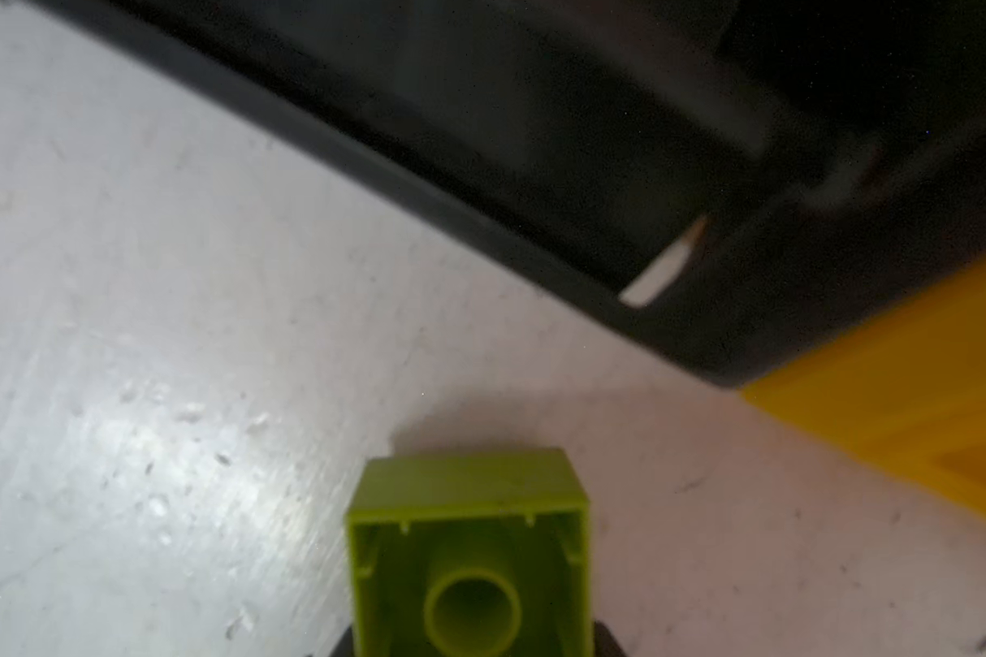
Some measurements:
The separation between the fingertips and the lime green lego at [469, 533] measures 0.03m.
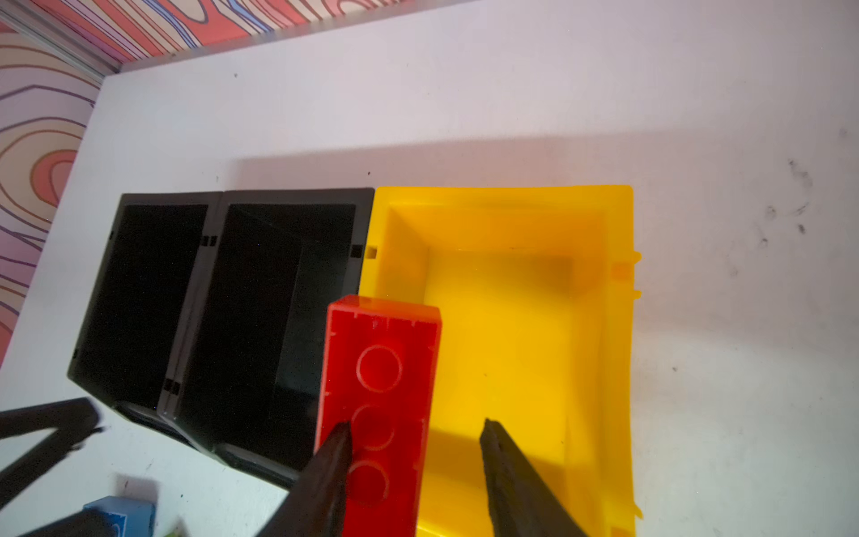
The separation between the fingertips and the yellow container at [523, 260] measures 0.14m.
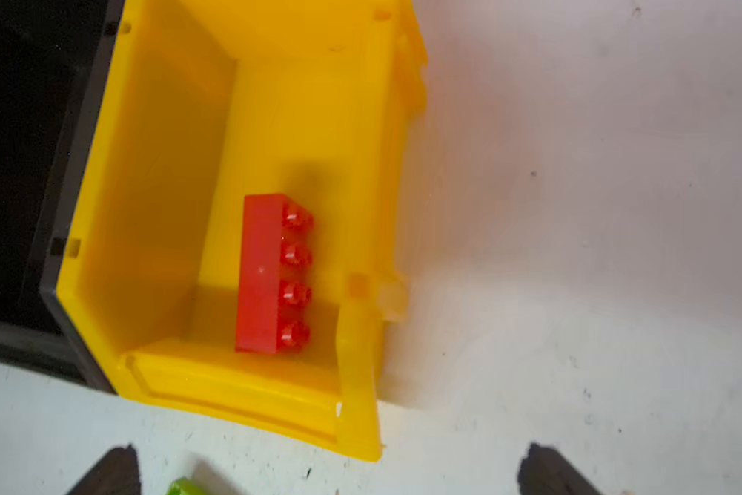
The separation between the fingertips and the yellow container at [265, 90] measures 0.21m.
